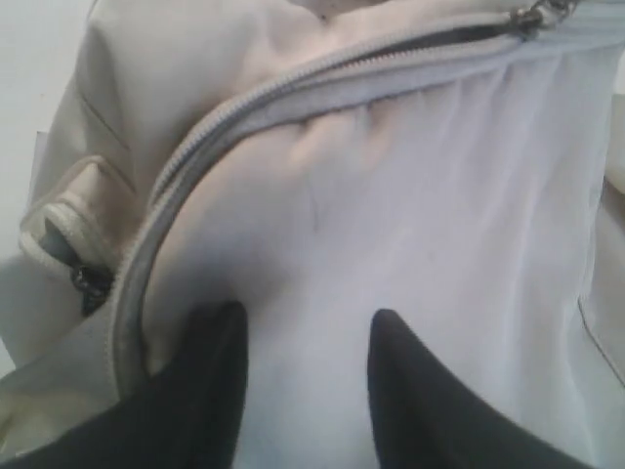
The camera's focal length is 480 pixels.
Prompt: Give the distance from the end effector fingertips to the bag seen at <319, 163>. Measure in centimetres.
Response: approx. 4.5 centimetres

